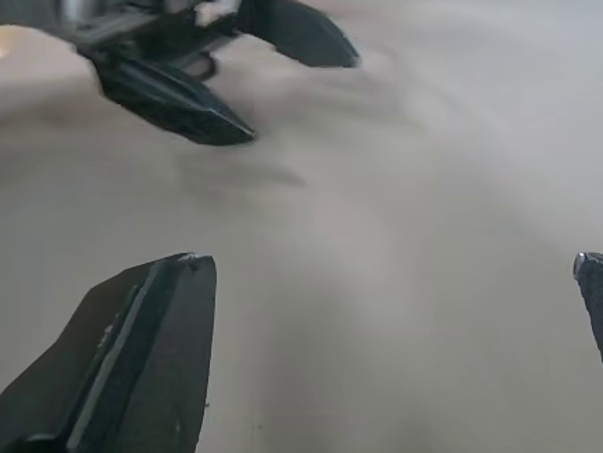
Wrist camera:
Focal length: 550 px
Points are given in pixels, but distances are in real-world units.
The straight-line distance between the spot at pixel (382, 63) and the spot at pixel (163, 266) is 11 inches.
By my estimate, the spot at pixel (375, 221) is 8 inches from the camera.
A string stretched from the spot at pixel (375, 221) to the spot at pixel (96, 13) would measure 6 inches.
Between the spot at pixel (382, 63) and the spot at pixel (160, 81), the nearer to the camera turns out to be the spot at pixel (160, 81).
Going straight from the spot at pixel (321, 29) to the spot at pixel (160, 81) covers 3 inches.
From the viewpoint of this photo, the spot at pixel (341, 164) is 9 inches away.
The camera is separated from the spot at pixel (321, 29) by 10 inches.
